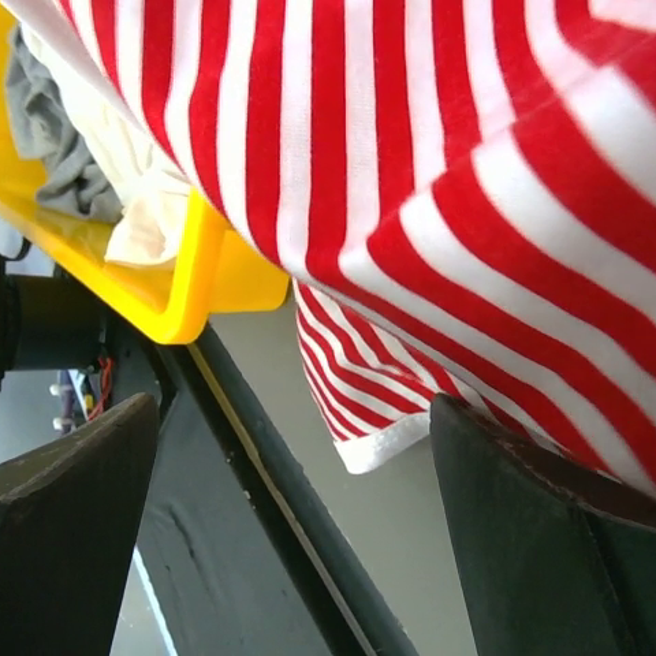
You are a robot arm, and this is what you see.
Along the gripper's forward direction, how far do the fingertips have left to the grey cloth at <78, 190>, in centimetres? 23.7 centimetres in the pointing direction.
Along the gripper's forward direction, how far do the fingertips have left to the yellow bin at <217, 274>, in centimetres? 6.6 centimetres in the pointing direction.
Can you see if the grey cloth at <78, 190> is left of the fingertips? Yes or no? Yes
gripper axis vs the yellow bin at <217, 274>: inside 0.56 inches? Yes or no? No
